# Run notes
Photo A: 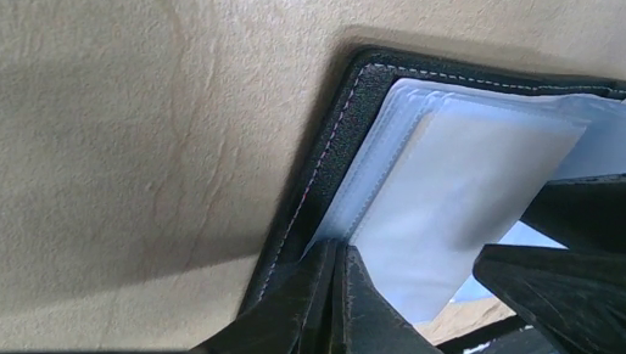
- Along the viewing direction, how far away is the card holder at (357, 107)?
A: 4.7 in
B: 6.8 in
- A: 4.7 in
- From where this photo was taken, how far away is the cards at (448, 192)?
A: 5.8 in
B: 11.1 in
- A: 5.8 in
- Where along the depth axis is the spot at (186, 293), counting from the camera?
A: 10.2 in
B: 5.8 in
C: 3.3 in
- B: 5.8 in
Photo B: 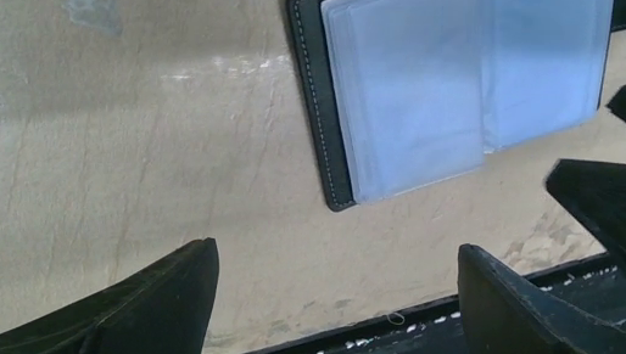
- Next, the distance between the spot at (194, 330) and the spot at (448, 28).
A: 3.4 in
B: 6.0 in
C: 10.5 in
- B: 6.0 in
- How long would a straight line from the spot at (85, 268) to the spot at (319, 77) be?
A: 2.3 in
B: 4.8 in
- B: 4.8 in
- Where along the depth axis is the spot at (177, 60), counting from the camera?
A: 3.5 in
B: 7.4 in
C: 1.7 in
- B: 7.4 in
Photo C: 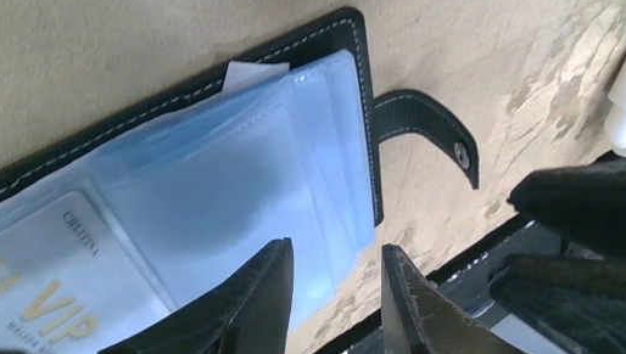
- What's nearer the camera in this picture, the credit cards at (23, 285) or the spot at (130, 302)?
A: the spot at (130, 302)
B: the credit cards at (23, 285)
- B: the credit cards at (23, 285)
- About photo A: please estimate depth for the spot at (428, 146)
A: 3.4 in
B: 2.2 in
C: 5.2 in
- C: 5.2 in
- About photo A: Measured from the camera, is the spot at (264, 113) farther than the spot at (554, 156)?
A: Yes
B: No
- B: No
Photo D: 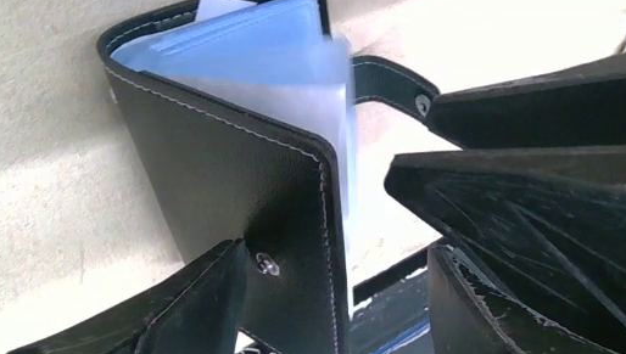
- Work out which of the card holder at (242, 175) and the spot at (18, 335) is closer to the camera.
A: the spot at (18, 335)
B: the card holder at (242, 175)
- B: the card holder at (242, 175)
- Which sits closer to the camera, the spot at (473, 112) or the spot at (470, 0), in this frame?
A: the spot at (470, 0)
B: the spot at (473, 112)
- B: the spot at (473, 112)
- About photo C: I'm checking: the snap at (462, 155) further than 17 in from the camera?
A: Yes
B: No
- B: No
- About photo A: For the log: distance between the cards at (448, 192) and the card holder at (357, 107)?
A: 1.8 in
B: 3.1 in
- A: 1.8 in
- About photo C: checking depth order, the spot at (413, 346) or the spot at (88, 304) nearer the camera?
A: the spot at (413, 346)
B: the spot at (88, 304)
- A: the spot at (413, 346)
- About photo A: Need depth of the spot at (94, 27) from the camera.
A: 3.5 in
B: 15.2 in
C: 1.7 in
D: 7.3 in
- A: 3.5 in
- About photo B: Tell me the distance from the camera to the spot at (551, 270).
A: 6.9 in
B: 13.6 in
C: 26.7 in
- B: 13.6 in
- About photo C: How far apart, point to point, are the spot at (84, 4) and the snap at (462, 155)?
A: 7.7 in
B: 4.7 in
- B: 4.7 in
